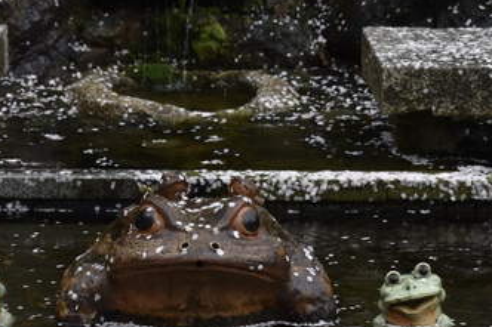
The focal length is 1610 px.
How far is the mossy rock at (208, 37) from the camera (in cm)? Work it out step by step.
Edges: (210, 17), (210, 62)
Physical size ≈ 31.8 cm
Apparent size = 62 − 17 = 45 px
Depth = focal length × physical size ÷ apparent size = 1610 × 31.8 ÷ 45 = 1137.7 cm
